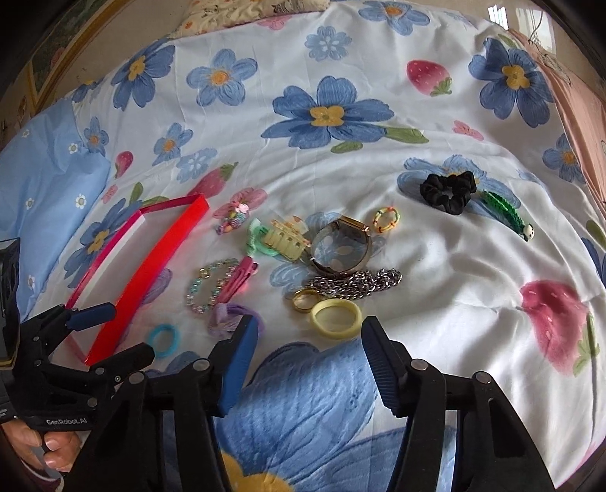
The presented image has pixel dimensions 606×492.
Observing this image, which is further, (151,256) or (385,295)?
(151,256)

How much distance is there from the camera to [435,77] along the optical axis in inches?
14.30

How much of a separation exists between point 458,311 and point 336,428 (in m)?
0.113

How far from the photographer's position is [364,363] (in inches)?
4.90

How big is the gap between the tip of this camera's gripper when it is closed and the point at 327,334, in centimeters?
3.4

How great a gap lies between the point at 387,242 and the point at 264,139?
1.215ft

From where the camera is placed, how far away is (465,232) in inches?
7.41

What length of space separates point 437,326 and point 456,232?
109 mm

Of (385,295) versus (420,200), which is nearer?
(385,295)

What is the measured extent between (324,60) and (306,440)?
647mm

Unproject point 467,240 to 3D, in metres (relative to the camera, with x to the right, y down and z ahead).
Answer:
(0.153, -0.018, 0.185)

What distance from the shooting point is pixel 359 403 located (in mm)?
116

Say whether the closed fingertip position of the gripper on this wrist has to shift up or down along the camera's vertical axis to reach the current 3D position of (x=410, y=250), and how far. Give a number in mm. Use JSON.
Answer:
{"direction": "up", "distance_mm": 44}

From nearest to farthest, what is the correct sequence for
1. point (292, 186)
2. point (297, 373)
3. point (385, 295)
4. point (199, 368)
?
point (199, 368) < point (297, 373) < point (385, 295) < point (292, 186)

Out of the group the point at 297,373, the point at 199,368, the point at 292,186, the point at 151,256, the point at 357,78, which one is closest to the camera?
the point at 199,368

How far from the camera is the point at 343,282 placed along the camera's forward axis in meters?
0.191

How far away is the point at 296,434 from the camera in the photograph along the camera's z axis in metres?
0.108

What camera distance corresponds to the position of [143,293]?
0.226 meters

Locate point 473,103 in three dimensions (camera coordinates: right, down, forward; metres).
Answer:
(0.400, -0.374, 0.357)

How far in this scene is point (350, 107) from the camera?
1.398ft

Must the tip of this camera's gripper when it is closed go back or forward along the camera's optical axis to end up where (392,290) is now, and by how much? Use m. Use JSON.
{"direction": "forward", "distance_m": 0.047}

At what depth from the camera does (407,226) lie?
0.215 m

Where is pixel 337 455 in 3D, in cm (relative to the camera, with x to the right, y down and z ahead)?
(1.7, 11.4, 9.9)

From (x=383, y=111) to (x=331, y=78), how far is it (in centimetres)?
15.0

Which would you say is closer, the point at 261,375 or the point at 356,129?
the point at 261,375

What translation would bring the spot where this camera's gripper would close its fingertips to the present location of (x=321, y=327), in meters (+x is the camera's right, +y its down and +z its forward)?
(0.009, 0.012, 0.032)

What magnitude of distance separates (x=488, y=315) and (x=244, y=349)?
171mm
